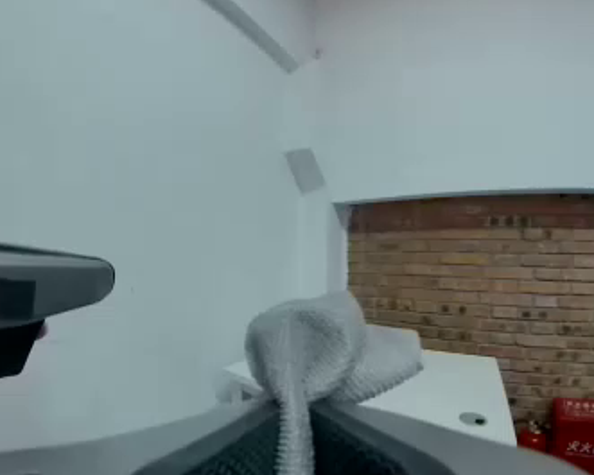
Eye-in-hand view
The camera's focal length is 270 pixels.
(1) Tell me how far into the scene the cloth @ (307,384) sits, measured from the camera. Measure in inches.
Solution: 3.8 inches
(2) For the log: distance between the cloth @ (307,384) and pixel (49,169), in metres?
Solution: 0.750 metres
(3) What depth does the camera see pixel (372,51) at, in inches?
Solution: 52.5 inches
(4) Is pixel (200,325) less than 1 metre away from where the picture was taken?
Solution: yes
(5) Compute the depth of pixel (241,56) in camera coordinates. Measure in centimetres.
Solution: 110.1 centimetres
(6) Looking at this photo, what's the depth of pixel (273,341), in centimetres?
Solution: 11.0 centimetres
